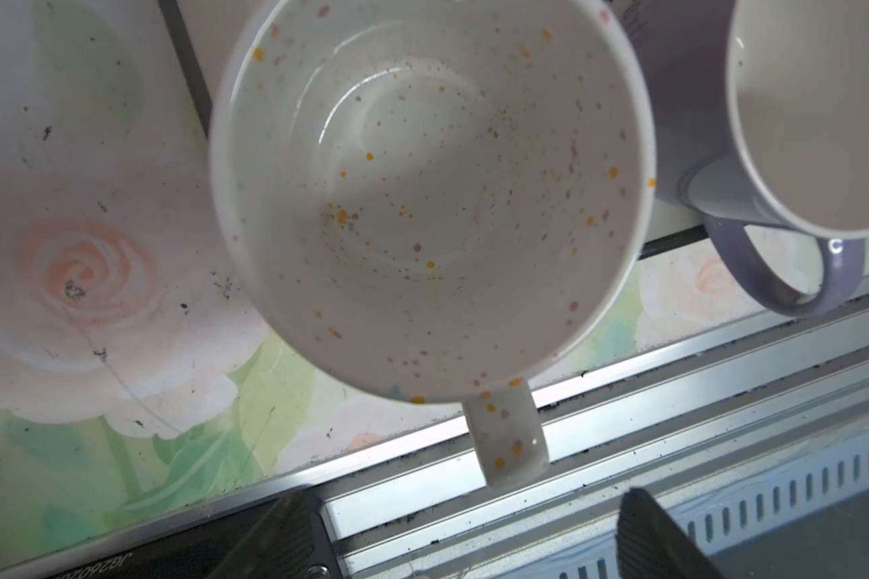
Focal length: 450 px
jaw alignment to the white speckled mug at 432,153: left 1.1cm, up 4.5cm
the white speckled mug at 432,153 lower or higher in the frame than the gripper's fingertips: higher
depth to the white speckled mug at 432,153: 17.1cm
